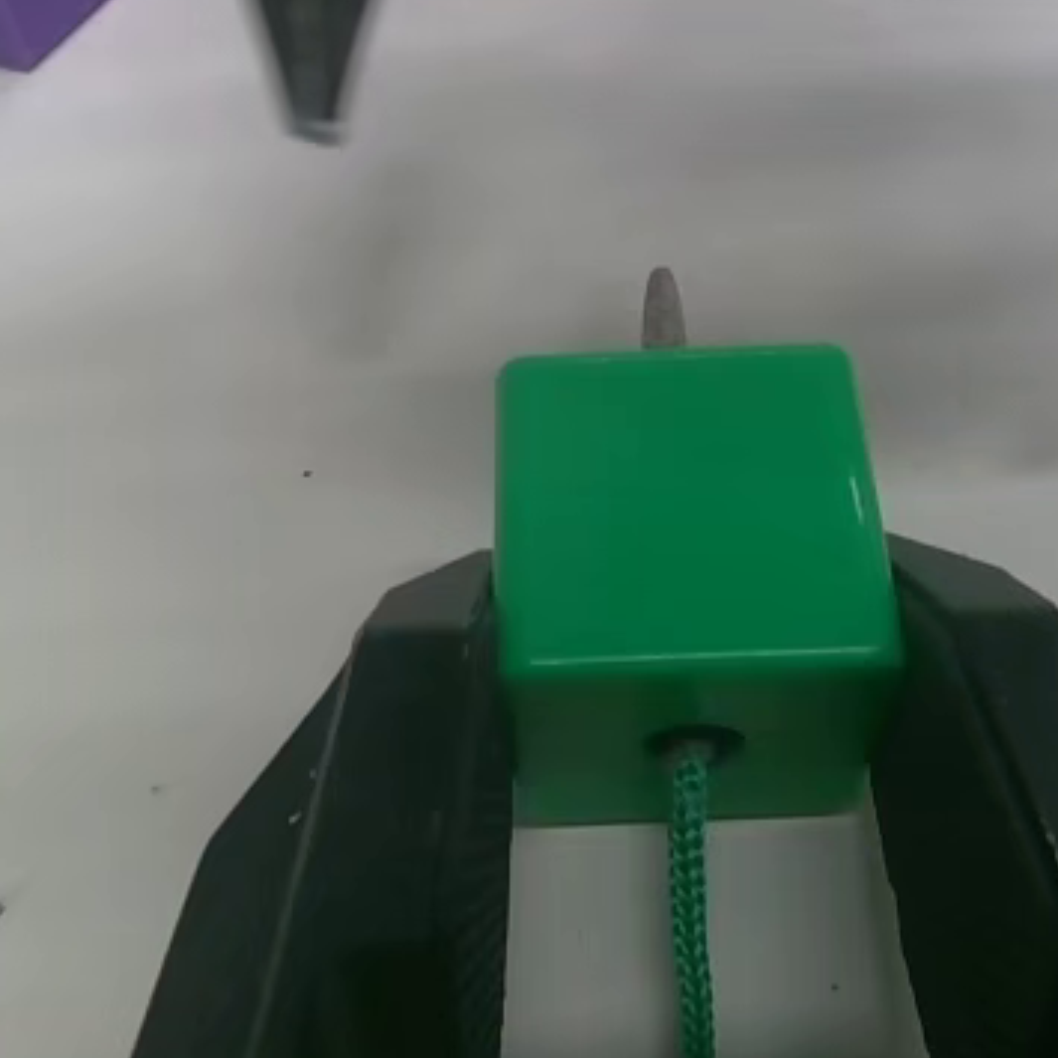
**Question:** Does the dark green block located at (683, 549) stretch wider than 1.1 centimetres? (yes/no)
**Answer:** Yes.

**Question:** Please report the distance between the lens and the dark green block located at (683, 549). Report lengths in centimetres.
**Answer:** Roughly 8.1 centimetres from the viewpoint.

